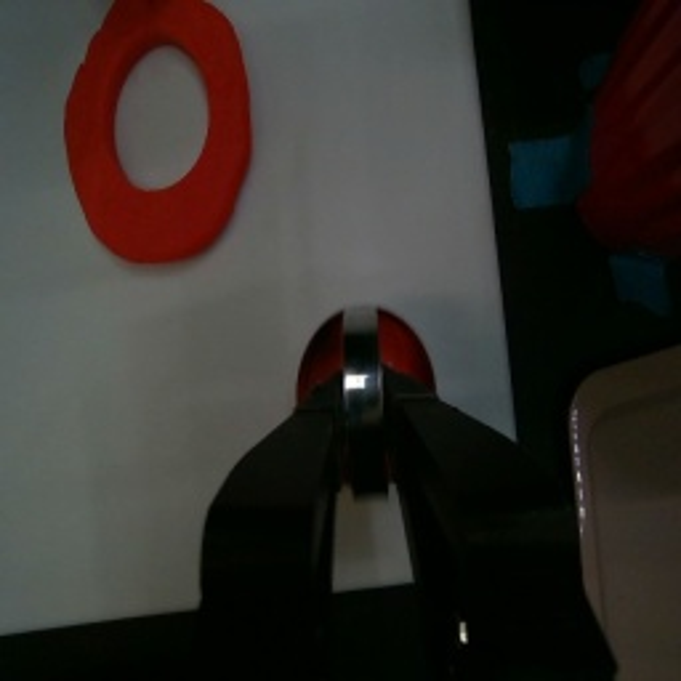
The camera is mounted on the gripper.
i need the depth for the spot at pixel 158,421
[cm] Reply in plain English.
Roughly 22.2 centimetres from the viewpoint.
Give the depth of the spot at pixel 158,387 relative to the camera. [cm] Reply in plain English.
Roughly 22.3 centimetres from the viewpoint.
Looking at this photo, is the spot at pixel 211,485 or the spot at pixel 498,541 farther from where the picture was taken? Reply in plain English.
Looks like the spot at pixel 211,485.
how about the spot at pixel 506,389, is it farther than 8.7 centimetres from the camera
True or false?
True.
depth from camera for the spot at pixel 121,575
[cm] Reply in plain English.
That's 22.1 centimetres.
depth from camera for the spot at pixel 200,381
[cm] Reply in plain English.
Its depth is about 22.1 centimetres.
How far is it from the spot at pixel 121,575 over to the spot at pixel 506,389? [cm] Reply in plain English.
My estimate is 21.2 centimetres.
